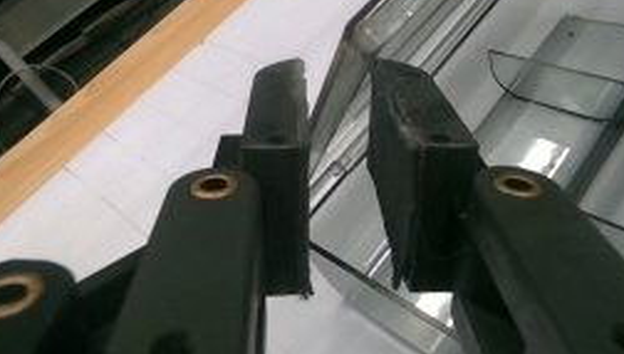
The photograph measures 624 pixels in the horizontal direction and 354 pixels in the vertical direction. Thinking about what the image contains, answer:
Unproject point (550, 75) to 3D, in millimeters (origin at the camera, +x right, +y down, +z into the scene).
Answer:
(106, -45, 237)

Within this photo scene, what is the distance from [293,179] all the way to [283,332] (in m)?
0.142

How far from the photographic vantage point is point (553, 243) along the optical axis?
0.222ft

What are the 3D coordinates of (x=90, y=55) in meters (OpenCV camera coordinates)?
(-0.766, -0.420, 1.828)

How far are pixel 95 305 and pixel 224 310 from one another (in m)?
0.025

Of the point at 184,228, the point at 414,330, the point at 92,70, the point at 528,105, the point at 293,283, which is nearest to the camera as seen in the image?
the point at 184,228

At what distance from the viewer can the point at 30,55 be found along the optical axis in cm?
152.8

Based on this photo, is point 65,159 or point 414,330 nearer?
point 414,330

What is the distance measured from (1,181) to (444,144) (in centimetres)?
37.3

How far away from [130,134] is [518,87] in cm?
22.1

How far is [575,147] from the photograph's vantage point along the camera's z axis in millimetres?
216

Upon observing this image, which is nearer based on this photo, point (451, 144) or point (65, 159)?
point (451, 144)

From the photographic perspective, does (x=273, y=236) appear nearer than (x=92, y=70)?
Yes

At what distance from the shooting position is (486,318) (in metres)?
0.083

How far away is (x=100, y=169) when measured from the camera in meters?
0.313

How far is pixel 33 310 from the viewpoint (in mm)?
57

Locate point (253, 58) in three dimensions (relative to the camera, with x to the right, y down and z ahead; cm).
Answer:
(-3.6, -7.4, 33.1)

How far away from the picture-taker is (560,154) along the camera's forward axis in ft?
0.709

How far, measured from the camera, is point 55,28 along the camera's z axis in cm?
150.2

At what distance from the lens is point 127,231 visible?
0.275 metres

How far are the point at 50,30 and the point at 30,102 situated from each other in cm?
23.6

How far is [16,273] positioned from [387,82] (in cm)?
7.2

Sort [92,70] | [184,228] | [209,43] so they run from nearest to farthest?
1. [184,228]
2. [209,43]
3. [92,70]
